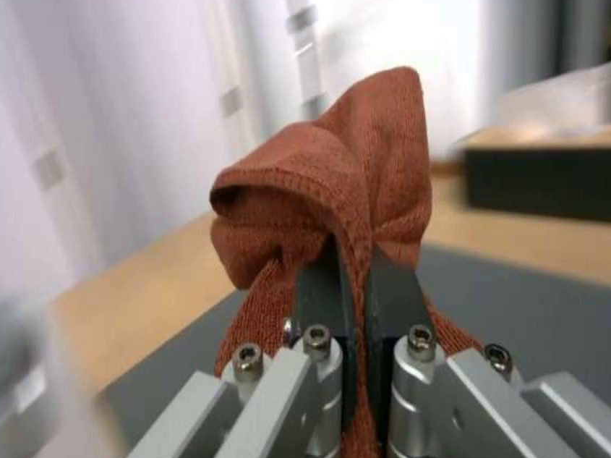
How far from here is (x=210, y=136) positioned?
985mm

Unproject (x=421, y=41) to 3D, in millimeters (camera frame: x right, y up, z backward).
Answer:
(248, 297, -745)

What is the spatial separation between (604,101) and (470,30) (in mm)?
258

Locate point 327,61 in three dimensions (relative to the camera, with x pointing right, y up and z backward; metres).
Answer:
(0.060, 0.326, -0.924)

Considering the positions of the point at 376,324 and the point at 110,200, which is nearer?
the point at 376,324

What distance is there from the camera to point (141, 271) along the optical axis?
0.680 meters

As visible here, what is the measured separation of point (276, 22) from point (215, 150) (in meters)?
0.352

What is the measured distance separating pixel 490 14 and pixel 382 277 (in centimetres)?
72.9

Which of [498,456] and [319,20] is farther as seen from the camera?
[319,20]

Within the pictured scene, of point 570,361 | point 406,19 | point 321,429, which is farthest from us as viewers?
point 406,19

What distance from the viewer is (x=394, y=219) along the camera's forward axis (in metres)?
0.151

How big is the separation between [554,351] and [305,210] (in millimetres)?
301

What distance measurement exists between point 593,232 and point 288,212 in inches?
18.58

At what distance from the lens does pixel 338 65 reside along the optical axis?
90.6cm

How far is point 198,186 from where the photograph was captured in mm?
976

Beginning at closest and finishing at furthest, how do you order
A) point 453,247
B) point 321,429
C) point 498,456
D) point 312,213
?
1. point 498,456
2. point 321,429
3. point 312,213
4. point 453,247

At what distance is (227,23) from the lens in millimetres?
992

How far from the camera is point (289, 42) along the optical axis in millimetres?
1056

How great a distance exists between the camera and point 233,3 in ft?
3.264

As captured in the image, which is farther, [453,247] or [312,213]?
[453,247]

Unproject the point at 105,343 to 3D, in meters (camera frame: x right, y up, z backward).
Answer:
(-0.283, -0.123, -0.510)

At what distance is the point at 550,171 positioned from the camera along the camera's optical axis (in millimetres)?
465

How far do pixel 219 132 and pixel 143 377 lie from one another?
2.183 feet
